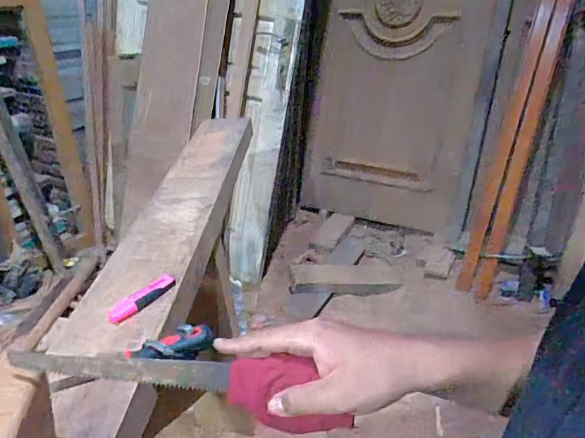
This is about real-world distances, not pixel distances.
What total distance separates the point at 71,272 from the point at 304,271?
1080 millimetres

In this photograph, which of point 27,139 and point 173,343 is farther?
point 27,139

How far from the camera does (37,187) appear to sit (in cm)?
208.2

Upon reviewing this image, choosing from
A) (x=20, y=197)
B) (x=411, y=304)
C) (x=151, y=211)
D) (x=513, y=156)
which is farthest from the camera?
(x=20, y=197)

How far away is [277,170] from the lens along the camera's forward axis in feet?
5.786

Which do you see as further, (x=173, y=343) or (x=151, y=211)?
(x=151, y=211)

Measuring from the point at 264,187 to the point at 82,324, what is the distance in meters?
1.155

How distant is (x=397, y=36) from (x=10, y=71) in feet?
5.268

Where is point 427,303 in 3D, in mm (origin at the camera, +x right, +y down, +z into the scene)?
(518, 323, 1726)

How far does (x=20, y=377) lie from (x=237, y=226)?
1.356m

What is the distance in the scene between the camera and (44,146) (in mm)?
2143

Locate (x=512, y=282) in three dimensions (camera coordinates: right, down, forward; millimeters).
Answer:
(822, 236, 1684)

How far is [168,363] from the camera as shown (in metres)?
0.384

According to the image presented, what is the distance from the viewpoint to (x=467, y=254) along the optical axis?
71.09 inches

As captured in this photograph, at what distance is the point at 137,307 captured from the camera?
62.5 cm

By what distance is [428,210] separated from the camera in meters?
2.134

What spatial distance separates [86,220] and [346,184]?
1280 mm

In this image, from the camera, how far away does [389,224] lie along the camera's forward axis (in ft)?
6.935

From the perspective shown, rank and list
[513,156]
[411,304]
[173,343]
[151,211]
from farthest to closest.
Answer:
[411,304]
[513,156]
[151,211]
[173,343]

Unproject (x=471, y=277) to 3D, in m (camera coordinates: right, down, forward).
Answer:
(0.687, 0.225, 1.722)

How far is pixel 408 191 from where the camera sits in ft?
6.778

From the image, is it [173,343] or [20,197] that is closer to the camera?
[173,343]

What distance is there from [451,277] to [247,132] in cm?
105.9
